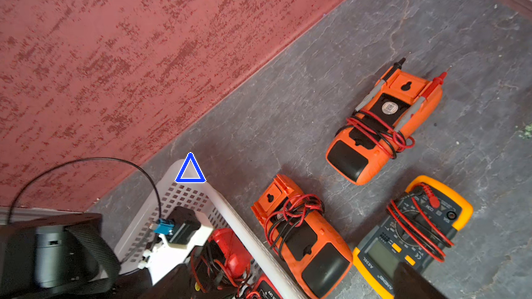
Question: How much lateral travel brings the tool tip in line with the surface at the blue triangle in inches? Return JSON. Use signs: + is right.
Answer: {"right_in": -6.5}

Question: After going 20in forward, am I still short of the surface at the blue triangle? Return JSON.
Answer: {"answer": false}

